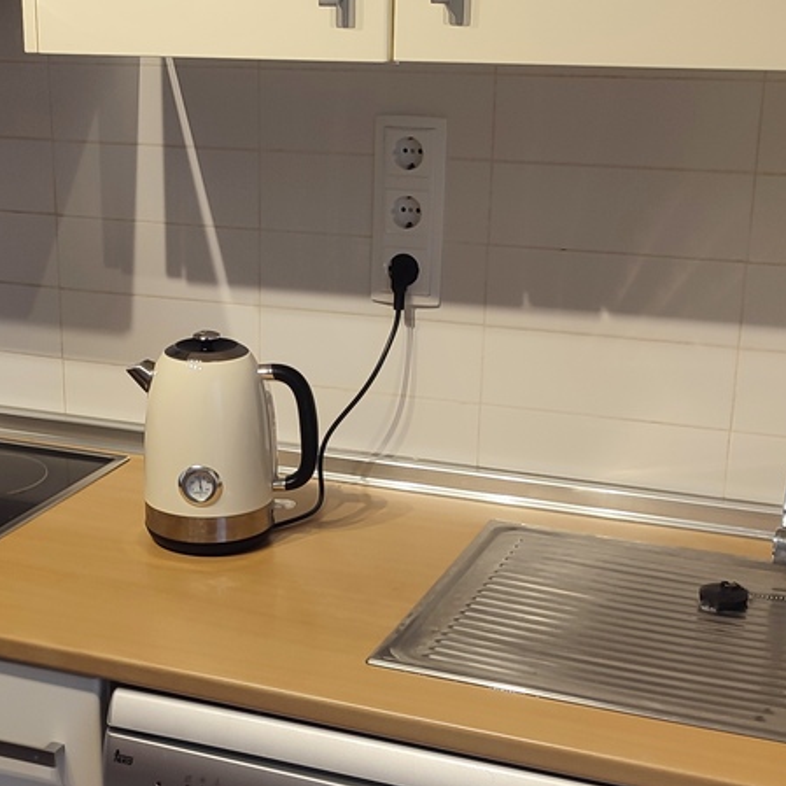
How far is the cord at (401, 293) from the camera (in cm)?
196.3
